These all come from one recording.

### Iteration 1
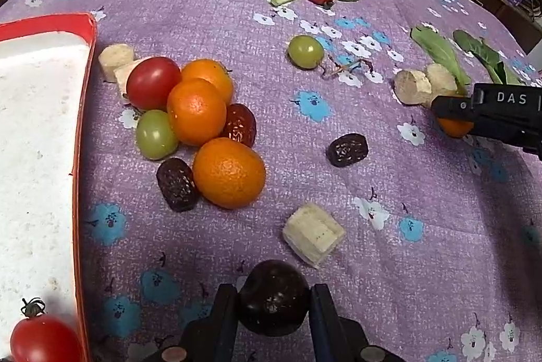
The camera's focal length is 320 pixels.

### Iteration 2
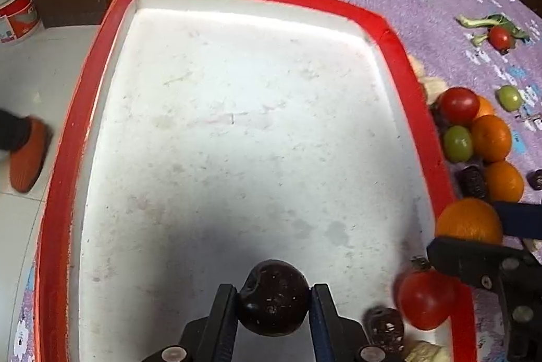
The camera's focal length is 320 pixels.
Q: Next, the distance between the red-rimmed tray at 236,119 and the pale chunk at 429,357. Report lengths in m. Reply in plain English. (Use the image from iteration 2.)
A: The distance is about 0.165 m.
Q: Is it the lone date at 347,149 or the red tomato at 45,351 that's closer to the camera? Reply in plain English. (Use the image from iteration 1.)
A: The red tomato, by the look of it.
